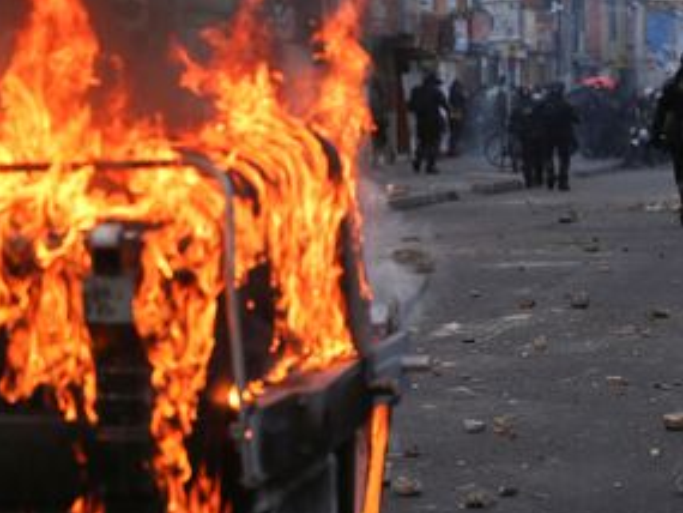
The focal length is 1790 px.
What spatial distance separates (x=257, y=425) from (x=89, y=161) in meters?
0.65

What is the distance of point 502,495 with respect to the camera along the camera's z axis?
21.4ft

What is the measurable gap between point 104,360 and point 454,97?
33320mm

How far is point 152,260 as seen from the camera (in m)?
3.43

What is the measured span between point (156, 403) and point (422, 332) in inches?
294

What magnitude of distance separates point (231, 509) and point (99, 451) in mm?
294

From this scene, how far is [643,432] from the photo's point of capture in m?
7.66

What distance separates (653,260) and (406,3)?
36.0 m

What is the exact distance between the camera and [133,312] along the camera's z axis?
337cm

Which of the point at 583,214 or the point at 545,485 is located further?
the point at 583,214

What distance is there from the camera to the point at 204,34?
7.40 meters

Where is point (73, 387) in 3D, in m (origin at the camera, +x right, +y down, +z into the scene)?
(-0.52, 0.25, 3.50)

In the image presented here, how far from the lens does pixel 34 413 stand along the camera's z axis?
11.6 feet

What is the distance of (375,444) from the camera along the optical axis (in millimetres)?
4723

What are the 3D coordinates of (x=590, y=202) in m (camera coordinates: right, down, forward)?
(3.39, -0.73, 24.50)

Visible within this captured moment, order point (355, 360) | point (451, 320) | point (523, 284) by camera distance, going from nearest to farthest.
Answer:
1. point (355, 360)
2. point (451, 320)
3. point (523, 284)

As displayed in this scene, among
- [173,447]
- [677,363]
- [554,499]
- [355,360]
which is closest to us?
[173,447]

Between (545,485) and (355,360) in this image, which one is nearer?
(355,360)

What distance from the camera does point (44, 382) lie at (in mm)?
3525

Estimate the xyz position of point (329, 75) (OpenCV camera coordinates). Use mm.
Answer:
(-51, -774, 7659)

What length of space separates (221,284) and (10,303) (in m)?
0.43

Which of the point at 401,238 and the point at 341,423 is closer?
the point at 341,423

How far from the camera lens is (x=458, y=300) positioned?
1259 centimetres
